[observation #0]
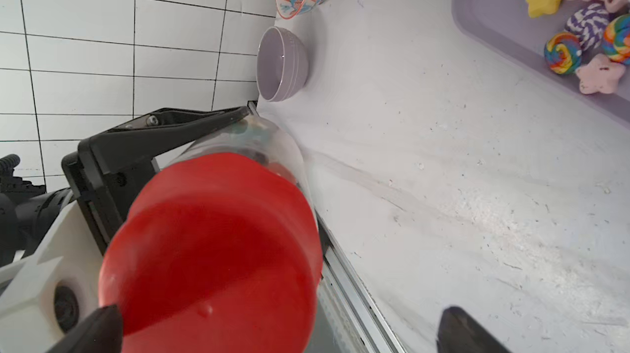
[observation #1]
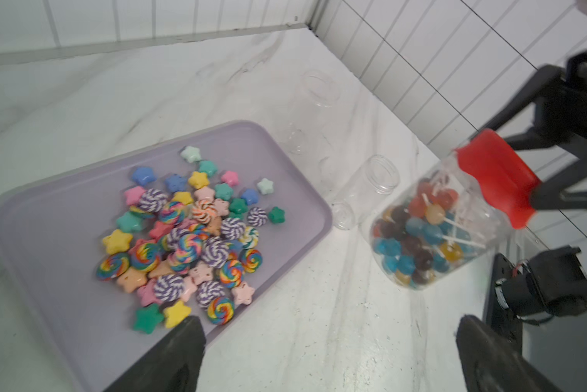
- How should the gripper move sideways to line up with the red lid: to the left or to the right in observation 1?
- right
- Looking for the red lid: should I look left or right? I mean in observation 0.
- left
